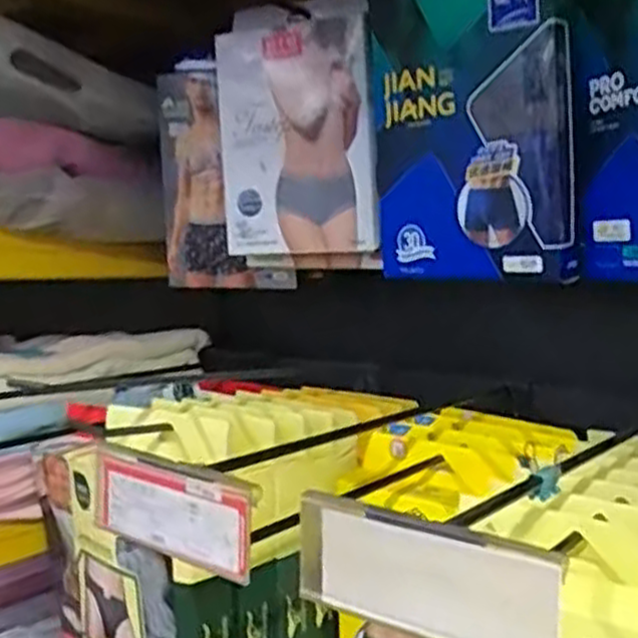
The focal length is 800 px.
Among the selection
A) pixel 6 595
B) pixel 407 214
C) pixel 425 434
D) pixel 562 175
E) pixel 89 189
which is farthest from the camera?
pixel 6 595

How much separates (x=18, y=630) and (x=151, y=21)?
670mm

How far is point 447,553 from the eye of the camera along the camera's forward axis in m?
0.270

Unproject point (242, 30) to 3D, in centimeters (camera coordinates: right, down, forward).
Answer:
(-5.7, -21.5, 58.7)

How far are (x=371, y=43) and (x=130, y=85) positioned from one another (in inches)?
10.44

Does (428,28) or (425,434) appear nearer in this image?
(428,28)

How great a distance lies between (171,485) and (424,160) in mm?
265

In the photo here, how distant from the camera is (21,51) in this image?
645mm

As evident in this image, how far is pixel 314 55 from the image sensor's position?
1.824ft

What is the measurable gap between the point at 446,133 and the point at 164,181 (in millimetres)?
335

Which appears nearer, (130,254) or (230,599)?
(230,599)

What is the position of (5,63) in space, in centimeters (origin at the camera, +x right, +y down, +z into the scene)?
(-25.6, -20.8, 64.5)

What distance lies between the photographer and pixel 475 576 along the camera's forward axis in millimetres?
264

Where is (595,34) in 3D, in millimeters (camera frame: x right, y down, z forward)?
(158, -162, 449)

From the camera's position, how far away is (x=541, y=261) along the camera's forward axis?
477mm

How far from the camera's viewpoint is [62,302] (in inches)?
40.60

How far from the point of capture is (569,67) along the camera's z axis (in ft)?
1.495

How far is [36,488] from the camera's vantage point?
70.8 cm

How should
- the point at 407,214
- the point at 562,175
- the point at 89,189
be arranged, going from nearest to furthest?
1. the point at 562,175
2. the point at 407,214
3. the point at 89,189

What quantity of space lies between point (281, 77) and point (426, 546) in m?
0.394

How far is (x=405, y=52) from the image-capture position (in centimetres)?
50.3

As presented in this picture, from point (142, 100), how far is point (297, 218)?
0.226 m

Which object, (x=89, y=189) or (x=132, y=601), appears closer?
(x=132, y=601)
